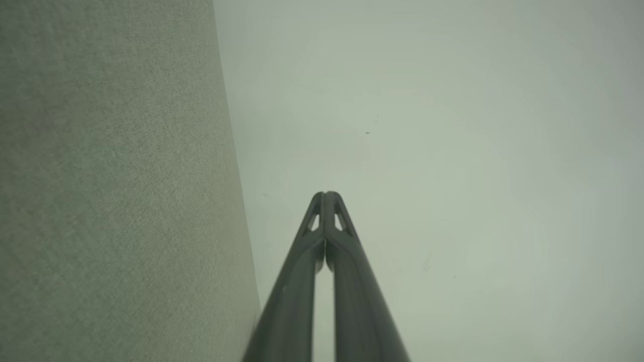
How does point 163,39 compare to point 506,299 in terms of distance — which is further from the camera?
point 506,299

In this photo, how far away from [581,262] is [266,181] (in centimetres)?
89.0

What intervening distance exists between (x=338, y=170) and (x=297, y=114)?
0.535ft

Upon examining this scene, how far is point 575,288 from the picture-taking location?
675 millimetres

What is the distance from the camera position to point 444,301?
75.0 cm

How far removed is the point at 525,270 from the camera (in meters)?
0.648

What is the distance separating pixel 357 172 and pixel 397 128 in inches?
5.37

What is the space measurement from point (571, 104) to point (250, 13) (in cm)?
63.4

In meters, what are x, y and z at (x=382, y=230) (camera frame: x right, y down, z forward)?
(0.161, 0.152, 0.650)

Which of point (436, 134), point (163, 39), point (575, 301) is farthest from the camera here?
point (575, 301)

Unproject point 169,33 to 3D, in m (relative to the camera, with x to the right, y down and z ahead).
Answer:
(-0.118, -0.109, 0.184)

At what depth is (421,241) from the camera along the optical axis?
0.651 m

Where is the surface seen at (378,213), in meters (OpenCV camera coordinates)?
(0.144, 0.102, 0.627)

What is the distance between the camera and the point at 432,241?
0.644 m

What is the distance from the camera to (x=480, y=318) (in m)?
0.759

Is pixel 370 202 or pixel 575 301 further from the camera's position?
pixel 575 301

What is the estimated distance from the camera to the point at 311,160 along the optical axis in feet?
1.895

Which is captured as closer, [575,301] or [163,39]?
[163,39]

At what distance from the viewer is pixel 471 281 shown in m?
0.704

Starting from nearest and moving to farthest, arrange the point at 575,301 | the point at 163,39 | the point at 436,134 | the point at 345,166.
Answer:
the point at 163,39 < the point at 436,134 < the point at 345,166 < the point at 575,301

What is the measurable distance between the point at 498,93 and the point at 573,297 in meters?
0.720

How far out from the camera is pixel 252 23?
17.28 inches

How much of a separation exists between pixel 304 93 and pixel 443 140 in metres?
0.305
